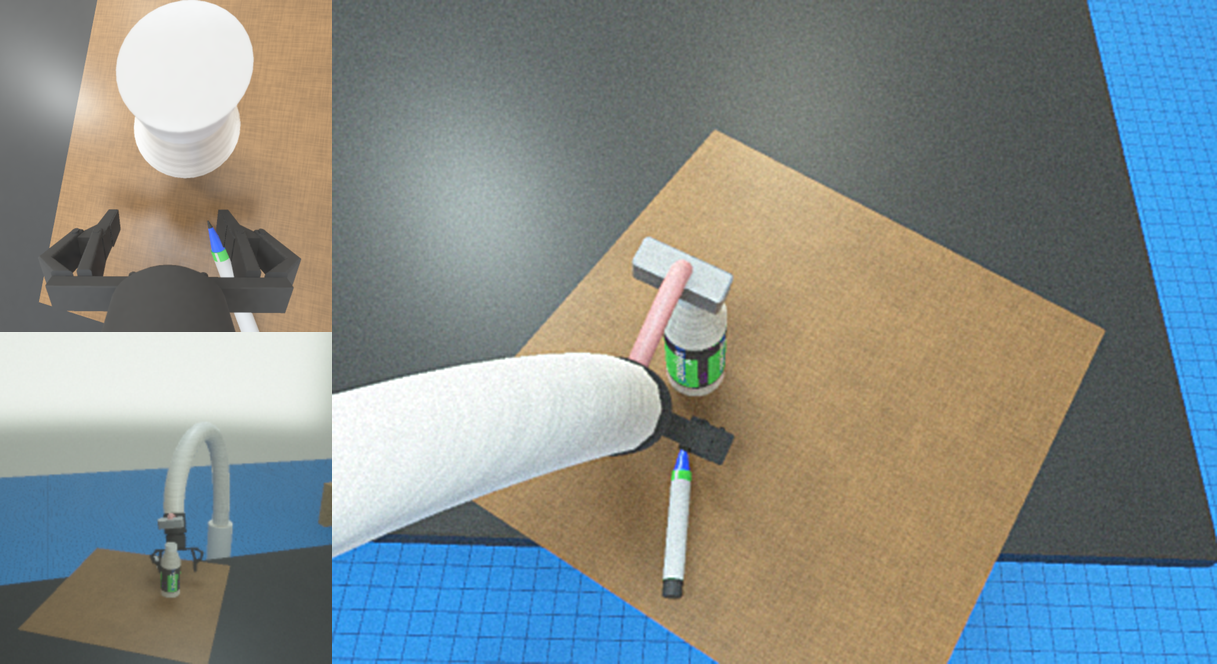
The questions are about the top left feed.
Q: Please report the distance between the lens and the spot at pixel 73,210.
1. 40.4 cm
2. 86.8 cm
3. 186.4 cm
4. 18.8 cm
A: 4
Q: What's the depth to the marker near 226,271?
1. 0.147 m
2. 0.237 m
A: 1
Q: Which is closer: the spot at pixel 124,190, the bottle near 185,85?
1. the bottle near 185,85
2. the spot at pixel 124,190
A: 1
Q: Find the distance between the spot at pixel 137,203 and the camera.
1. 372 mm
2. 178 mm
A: 2
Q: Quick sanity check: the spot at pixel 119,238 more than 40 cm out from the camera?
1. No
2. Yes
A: 1
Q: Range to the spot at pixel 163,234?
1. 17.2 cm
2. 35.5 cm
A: 1
